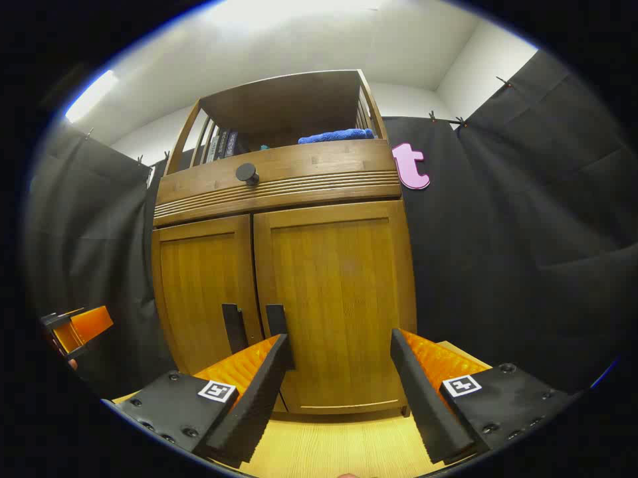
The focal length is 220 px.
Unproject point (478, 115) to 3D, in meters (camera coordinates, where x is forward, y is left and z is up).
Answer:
(0.723, -0.862, 0.797)

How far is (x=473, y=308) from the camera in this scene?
0.738 m

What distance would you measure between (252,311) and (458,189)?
102.9 centimetres

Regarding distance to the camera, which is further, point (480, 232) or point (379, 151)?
point (480, 232)

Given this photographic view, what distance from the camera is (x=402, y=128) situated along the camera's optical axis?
0.962 m

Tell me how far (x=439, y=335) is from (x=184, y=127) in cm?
139.3

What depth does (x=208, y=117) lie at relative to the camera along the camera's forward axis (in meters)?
0.630

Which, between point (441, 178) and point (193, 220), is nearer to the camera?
point (193, 220)

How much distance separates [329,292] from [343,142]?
1.108 ft

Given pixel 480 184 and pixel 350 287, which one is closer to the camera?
pixel 350 287

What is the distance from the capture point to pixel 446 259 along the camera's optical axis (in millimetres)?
815

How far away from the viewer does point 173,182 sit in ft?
1.401

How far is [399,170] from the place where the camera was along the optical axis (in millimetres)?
912

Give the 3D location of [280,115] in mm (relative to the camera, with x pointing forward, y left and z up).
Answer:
(670, 155, 533)

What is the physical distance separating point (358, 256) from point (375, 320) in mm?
130

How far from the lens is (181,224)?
405 millimetres

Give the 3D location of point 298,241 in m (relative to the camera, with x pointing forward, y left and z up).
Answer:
(0.364, 0.036, -0.006)

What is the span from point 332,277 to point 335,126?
28.21 inches

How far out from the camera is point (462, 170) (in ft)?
2.803

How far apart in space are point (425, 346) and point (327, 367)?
0.300 m

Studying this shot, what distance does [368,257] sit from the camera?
34.3cm
